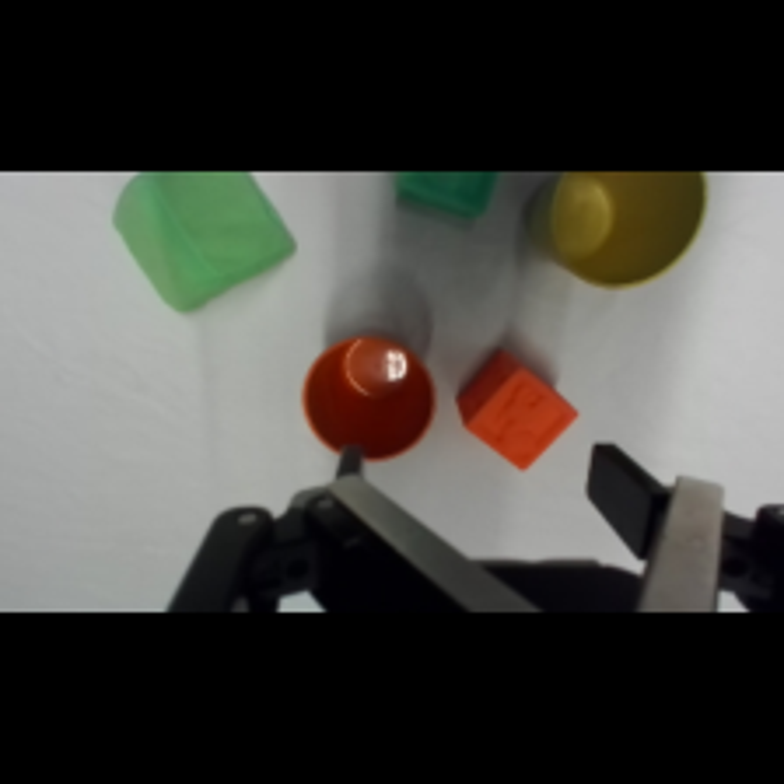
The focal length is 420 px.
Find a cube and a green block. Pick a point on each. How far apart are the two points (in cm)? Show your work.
Cube: at (516, 407), depth ≈ 28.6 cm
Green block: at (201, 232), depth ≈ 26.5 cm
Difference across the image ≈ 23.1 cm
Depth difference = 28.6 - 26.5 = 2.1 cm
Straight-line distance = √(difference across the image² + depth difference²) = √(23.1² + 2.1²) = 23.2 cm
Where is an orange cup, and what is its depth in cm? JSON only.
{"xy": [369, 397], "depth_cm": 33.5}
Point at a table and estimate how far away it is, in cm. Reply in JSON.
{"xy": [106, 456], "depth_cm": 36.0}
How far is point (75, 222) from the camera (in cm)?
30.2
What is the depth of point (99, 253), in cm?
30.8
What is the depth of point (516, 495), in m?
0.363
